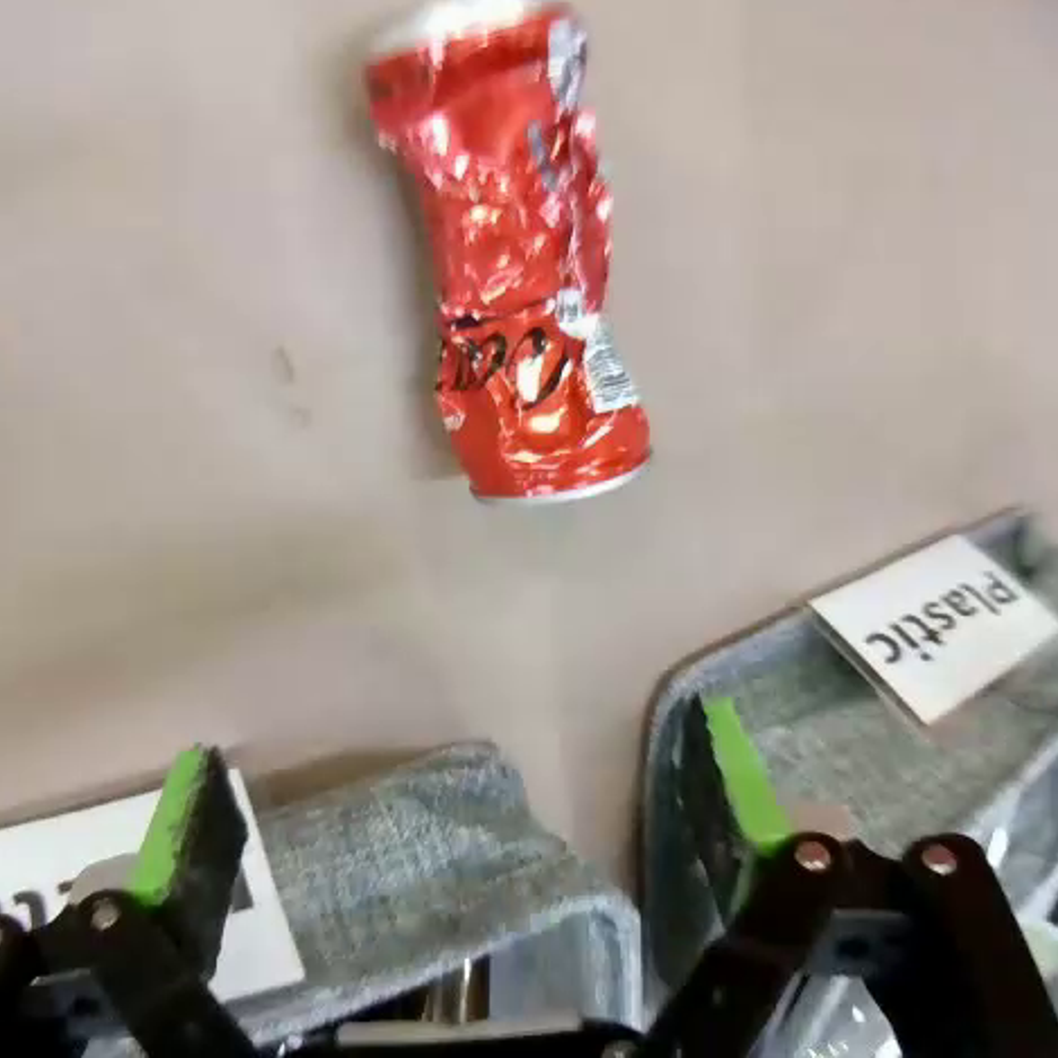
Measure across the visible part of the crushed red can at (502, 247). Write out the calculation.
Real size ~ 4.5 cm
Opposite edges: (432, 258), (611, 230)
Size in pixels = sqrt((611 - 432)**2 + (258 - 230)**2) = 181 px
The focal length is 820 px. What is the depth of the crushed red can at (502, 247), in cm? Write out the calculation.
Depth = focal length * real size / size in pixels = 820 * 4.5 / 181 = 20.4 cm
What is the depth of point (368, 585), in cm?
24.0
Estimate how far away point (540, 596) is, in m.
0.26
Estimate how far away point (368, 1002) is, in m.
0.18
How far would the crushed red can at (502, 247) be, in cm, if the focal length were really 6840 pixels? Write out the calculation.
Depth = focal length * real size / size in pixels = 6840 * 4.5 / 181 = 170.1 cm
